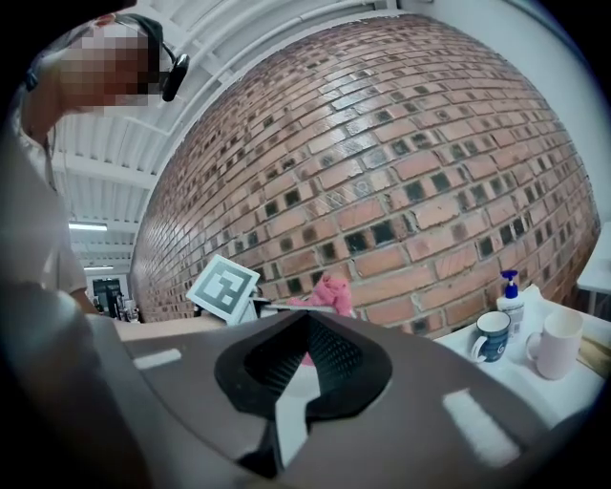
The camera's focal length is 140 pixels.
**Can you tell how far the spot at (x=304, y=186) is from the camera?**
39.5 centimeters

**Please tell me the depth of the spot at (x=282, y=370) as seen from the camera.**
7.4 centimeters

**Of the spot at (x=373, y=208) and the spot at (x=263, y=152), which sits deeper in the scene?**
The spot at (x=263, y=152)

